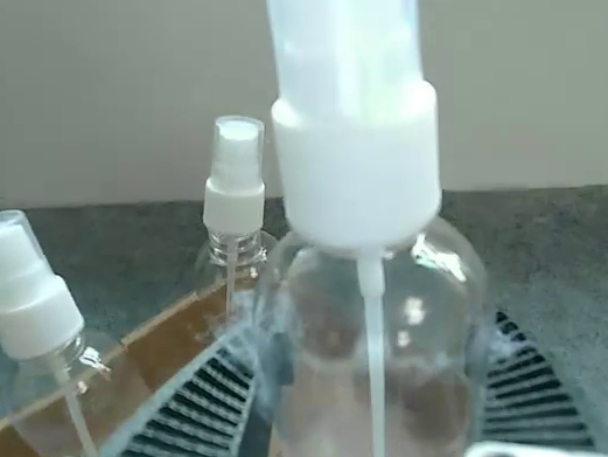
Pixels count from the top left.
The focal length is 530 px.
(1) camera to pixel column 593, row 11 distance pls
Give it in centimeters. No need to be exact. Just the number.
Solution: 33
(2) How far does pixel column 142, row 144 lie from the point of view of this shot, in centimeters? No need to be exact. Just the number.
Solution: 41
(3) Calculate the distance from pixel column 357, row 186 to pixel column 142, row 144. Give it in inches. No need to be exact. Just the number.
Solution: 14
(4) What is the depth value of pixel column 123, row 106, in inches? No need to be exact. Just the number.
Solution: 15
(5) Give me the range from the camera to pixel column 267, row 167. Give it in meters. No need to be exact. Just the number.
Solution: 0.42
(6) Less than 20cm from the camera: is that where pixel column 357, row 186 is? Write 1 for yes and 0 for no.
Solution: 1
